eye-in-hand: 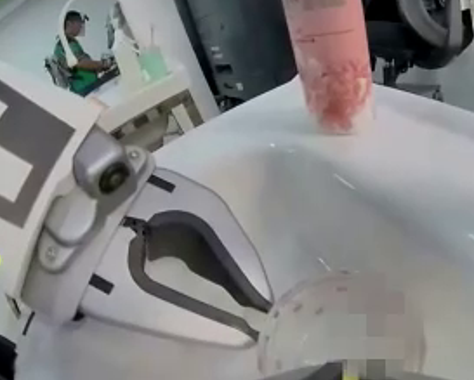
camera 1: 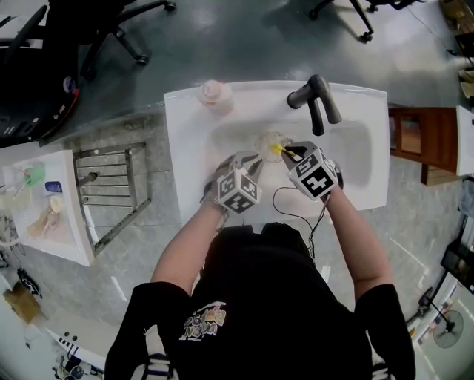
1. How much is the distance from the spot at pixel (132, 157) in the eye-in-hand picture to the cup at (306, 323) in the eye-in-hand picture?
about 14.0 cm
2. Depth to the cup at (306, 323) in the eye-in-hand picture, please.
about 14.4 cm
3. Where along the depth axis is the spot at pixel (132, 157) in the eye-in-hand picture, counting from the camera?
about 15.9 cm
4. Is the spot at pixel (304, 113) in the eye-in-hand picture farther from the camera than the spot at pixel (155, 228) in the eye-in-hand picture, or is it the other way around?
the spot at pixel (304, 113) in the eye-in-hand picture
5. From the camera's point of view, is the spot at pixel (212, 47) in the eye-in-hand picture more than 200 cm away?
no
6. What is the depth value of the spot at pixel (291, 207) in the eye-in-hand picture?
about 24.0 cm
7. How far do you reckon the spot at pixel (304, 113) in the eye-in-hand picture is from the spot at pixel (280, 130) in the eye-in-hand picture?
about 3.4 cm
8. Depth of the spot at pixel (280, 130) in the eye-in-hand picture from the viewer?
about 25.2 cm
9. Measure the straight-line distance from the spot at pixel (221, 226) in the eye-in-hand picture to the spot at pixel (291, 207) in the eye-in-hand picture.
about 9.0 cm
